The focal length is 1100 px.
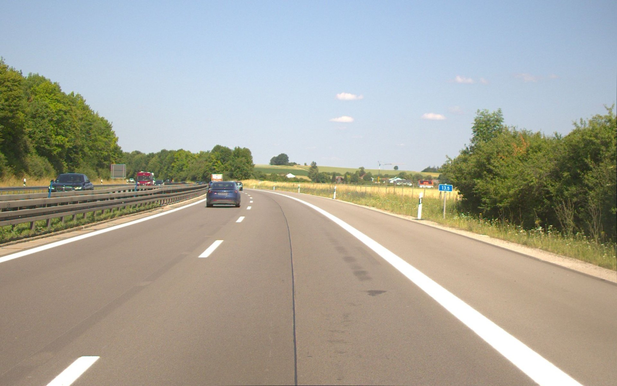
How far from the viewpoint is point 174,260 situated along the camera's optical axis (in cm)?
2028

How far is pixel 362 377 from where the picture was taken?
8.48 metres

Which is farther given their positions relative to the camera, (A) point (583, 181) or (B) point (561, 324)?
(A) point (583, 181)

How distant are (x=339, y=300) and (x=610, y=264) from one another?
892 cm

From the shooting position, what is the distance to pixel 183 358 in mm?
9217

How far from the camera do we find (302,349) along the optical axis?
9.82 m

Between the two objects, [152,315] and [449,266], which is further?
[449,266]

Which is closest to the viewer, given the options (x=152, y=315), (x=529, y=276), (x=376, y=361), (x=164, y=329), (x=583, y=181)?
(x=376, y=361)

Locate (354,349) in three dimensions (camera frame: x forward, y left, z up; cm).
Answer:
(986, -43, -143)

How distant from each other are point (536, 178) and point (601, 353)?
2237 centimetres

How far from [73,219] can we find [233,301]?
19886 mm

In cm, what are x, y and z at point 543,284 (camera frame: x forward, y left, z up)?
(1603, -345, -138)

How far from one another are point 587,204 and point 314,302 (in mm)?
19340

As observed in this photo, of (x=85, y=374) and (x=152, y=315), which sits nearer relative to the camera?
(x=85, y=374)

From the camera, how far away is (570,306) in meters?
13.3

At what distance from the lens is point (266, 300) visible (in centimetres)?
1368

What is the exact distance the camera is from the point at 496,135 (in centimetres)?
4644

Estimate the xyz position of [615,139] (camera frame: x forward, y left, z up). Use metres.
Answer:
(29.50, -8.28, 1.31)

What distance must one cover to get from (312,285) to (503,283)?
281cm

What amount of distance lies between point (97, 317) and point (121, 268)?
6547 mm

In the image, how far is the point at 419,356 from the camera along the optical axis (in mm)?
9455

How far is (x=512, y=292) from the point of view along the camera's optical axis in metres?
14.9

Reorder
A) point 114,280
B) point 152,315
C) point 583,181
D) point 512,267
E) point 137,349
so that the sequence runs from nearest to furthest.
point 137,349
point 152,315
point 114,280
point 512,267
point 583,181
